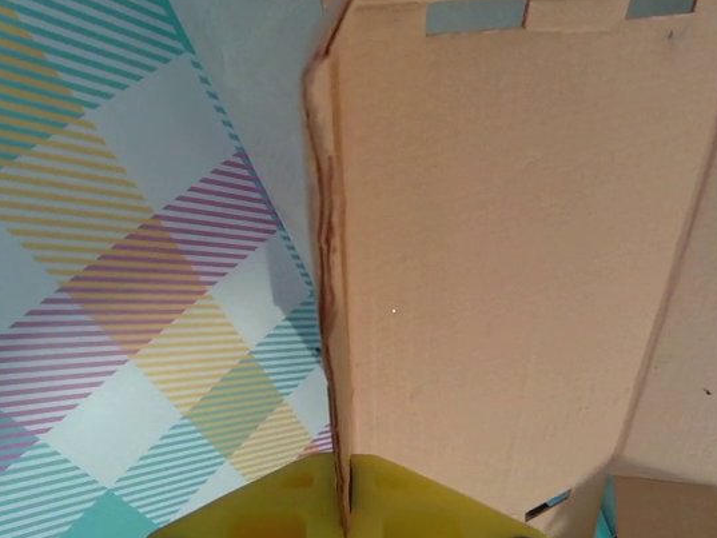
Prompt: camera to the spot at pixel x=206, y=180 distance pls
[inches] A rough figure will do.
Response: 17 inches.

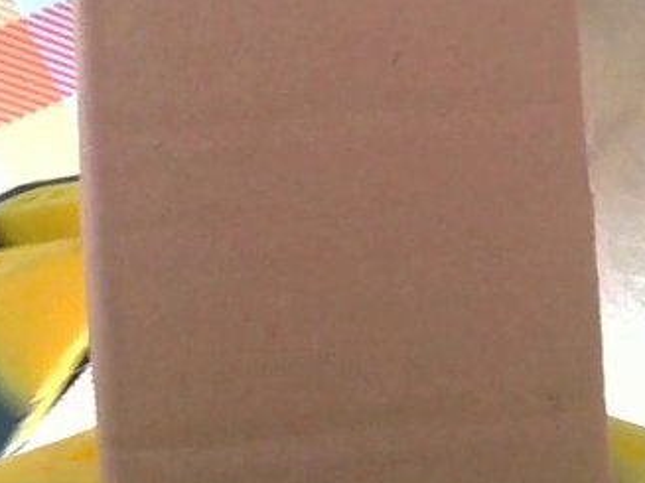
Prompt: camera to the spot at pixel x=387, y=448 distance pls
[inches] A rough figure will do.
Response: 3 inches.

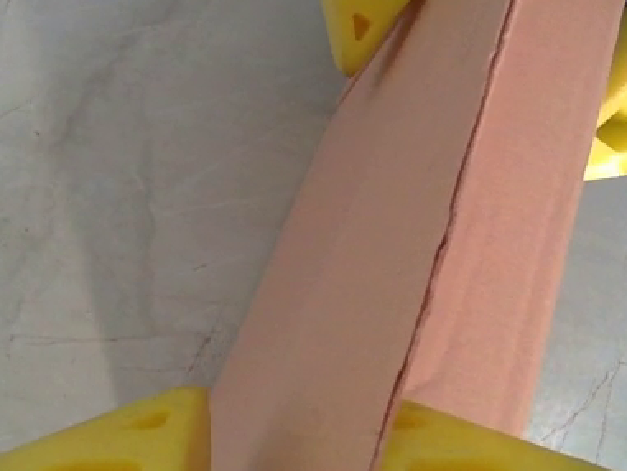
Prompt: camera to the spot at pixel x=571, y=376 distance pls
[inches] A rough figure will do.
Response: 9 inches.

